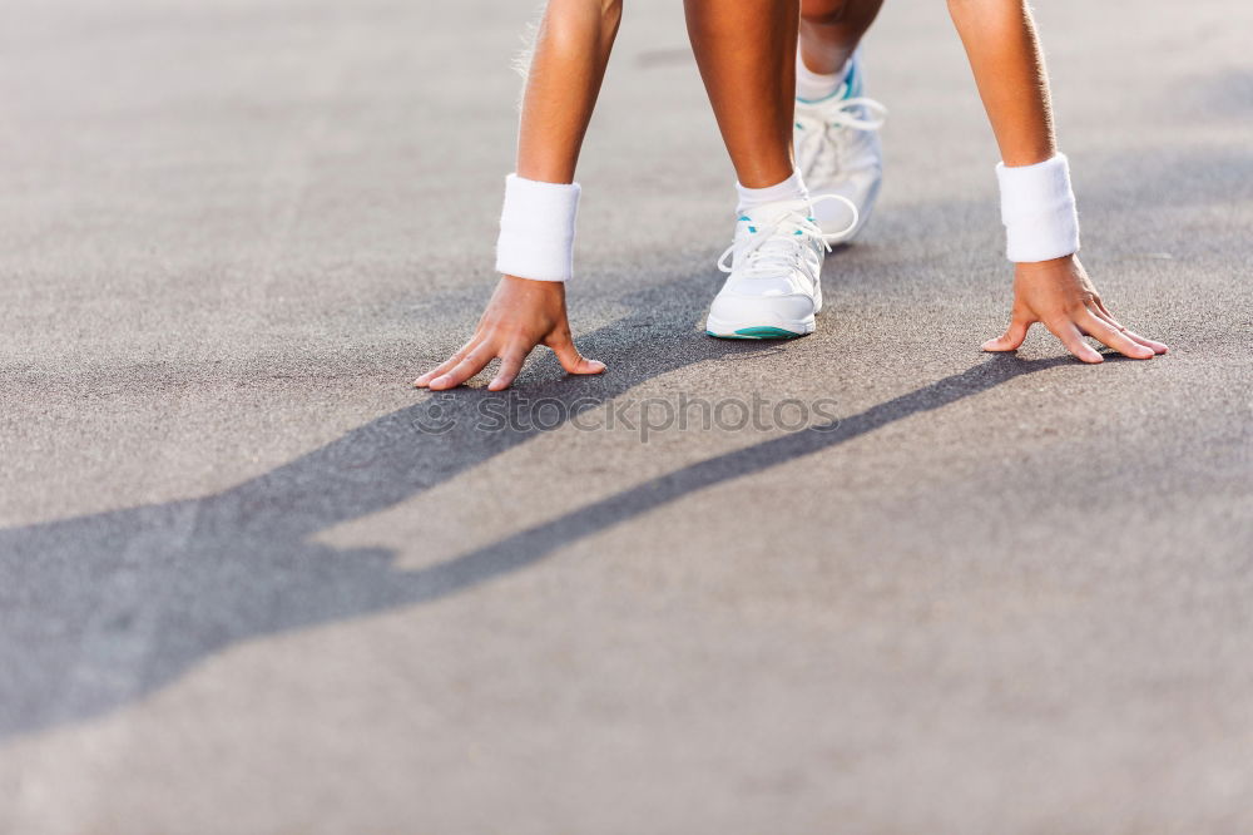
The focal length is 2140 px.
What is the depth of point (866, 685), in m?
1.251
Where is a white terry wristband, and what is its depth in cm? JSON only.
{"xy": [1038, 211], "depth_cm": 164.1}
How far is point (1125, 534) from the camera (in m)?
1.383
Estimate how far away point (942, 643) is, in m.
1.283
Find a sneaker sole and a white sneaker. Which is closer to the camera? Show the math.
Sneaker sole: pixel (758, 330), depth ~ 175.4 cm
White sneaker: pixel (842, 152), depth ~ 207.3 cm
Depths: 175.4 < 207.3
Answer: sneaker sole
